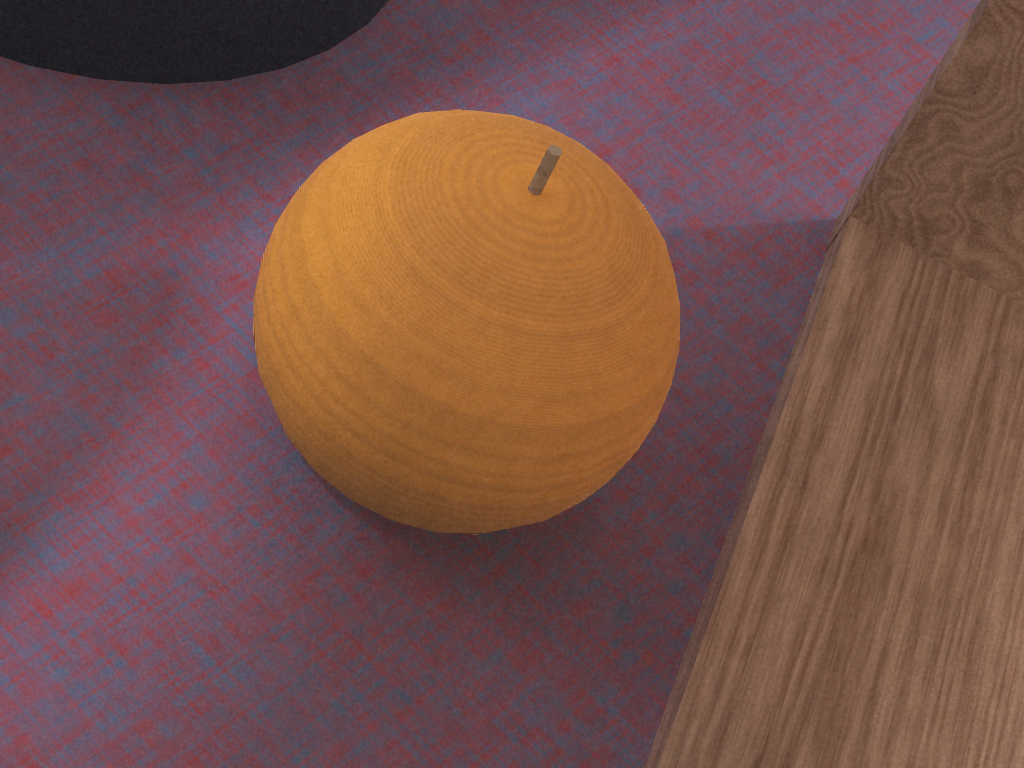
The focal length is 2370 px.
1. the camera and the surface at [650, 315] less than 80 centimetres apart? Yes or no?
yes
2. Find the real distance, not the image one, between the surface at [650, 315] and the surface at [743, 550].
6.5 centimetres
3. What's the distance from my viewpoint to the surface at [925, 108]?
50.9 centimetres
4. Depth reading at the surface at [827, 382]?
49.8 centimetres
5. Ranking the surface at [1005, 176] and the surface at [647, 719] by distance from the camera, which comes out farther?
the surface at [1005, 176]
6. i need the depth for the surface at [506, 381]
40.1 centimetres
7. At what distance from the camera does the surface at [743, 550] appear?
46.0 centimetres
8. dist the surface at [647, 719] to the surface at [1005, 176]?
15.3 centimetres
